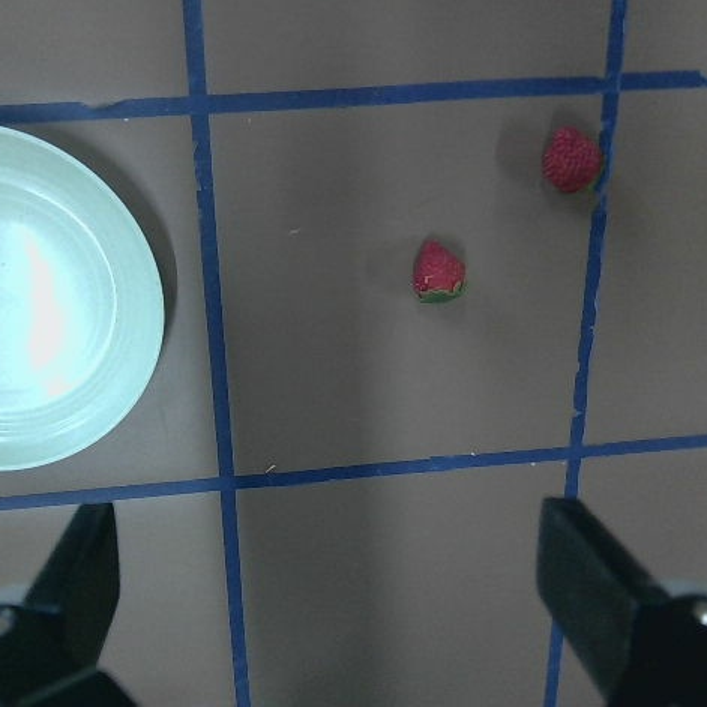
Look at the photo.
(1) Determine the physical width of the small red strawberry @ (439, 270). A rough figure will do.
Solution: That'd be about 3 cm.
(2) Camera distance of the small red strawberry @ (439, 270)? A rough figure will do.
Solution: I'd estimate 41 cm.
